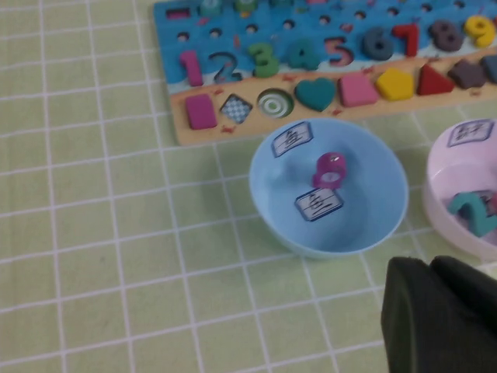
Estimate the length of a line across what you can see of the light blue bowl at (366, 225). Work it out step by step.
True size: about 11.0 cm
Edges: (319, 119), (338, 254)
Apparent size = sqrt((338 - 319)^2 + (254 - 119)^2) = 136 px
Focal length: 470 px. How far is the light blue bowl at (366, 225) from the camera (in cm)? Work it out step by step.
Depth = focal length * true size / apparent size = 470 * 11.0 / 136 = 38.0 cm
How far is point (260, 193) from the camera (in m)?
0.386
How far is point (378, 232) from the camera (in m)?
0.359
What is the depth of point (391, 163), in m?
0.369
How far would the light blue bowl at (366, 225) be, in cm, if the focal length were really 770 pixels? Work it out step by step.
Depth = focal length * true size / apparent size = 770 * 11.0 / 136 = 62.3 cm
